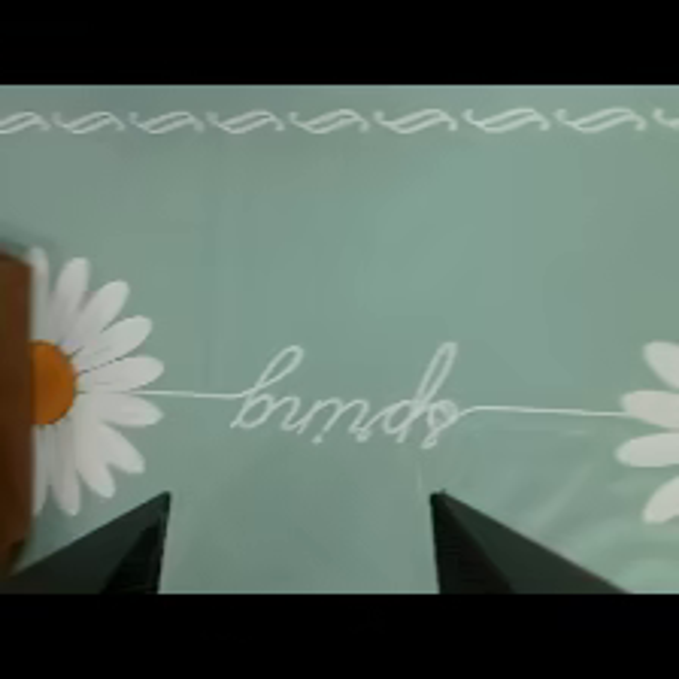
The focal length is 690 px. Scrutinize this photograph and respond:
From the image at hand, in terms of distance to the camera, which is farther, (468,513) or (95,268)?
(95,268)

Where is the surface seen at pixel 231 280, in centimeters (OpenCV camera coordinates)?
(-2.9, -4.4, 31.8)

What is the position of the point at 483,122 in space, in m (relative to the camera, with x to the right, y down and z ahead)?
(0.079, -0.107, 0.293)

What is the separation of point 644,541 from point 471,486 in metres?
0.077

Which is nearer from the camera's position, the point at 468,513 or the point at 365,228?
the point at 468,513

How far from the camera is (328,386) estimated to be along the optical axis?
31.7 cm

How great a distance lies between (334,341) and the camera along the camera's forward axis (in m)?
0.314

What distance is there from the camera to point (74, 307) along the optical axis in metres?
0.332

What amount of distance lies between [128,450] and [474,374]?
16.7cm

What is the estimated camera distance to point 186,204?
31.7cm

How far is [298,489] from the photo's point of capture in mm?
327

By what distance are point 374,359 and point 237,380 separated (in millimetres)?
64

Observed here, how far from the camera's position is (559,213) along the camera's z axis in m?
0.293

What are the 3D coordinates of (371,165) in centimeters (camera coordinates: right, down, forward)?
(3.3, -9.2, 30.2)

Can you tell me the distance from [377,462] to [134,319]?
131 mm

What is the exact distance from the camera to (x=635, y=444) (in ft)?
0.987

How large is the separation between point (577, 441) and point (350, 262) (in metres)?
0.127

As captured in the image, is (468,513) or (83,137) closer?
(468,513)

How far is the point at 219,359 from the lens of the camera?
1.060 ft

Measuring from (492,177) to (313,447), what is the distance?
0.142m

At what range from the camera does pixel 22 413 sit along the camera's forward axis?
33.6 centimetres
